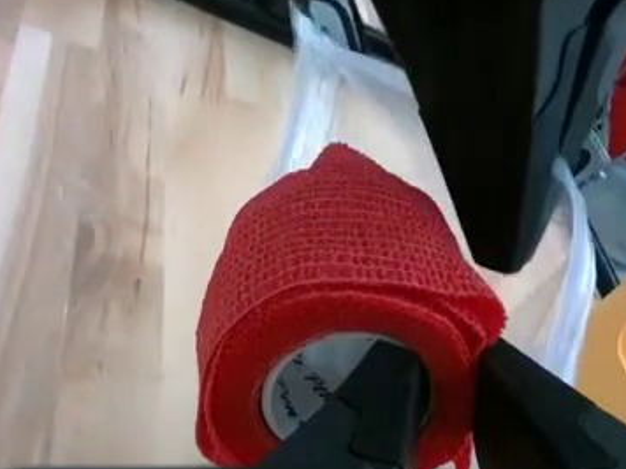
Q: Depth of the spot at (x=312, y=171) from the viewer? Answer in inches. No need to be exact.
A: Somewhere near 5in.
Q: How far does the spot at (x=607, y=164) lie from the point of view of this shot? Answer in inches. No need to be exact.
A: Roughly 113in.
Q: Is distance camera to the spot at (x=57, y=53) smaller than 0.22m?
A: No
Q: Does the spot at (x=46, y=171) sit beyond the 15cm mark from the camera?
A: Yes
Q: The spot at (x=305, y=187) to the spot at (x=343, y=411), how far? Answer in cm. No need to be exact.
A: Close to 5cm.
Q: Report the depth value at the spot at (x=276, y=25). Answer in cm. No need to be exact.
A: Roughly 51cm from the viewpoint.
